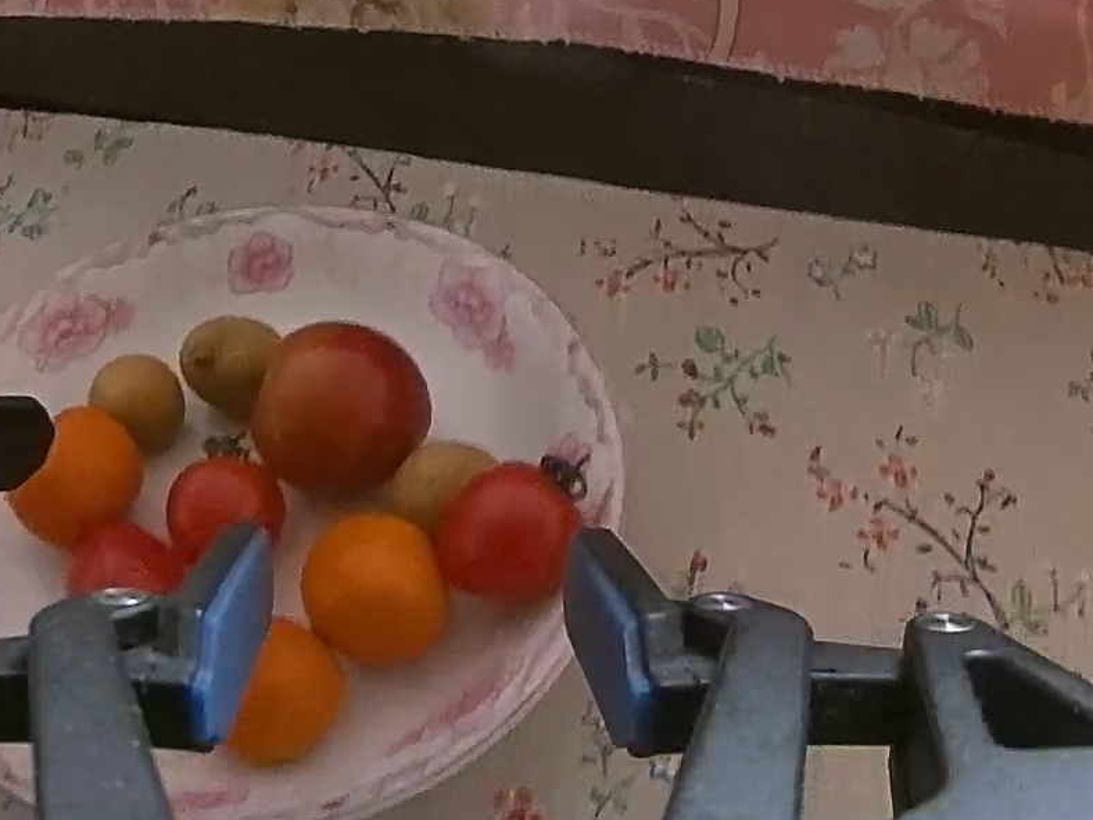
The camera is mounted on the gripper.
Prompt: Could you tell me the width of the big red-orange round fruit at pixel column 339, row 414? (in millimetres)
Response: ~40 mm

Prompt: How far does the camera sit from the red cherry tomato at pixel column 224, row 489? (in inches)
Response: ~9.1 in

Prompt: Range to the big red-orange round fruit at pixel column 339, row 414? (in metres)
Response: ~0.237 m

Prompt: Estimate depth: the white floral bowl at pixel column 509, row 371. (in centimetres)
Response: ~26.4 cm

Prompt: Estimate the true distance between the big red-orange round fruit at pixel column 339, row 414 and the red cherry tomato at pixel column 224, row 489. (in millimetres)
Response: ~32 mm

